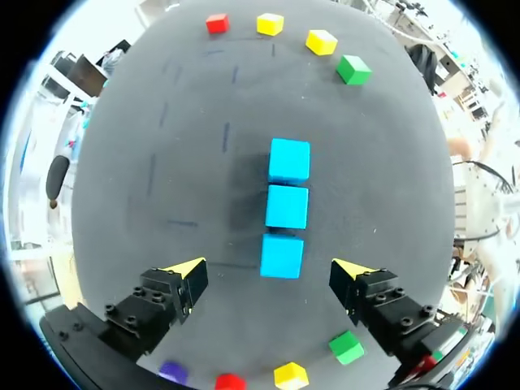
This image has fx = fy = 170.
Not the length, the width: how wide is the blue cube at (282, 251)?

3.0 cm.

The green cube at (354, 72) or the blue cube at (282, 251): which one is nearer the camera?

The blue cube.

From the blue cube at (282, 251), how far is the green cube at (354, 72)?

21.1 cm.

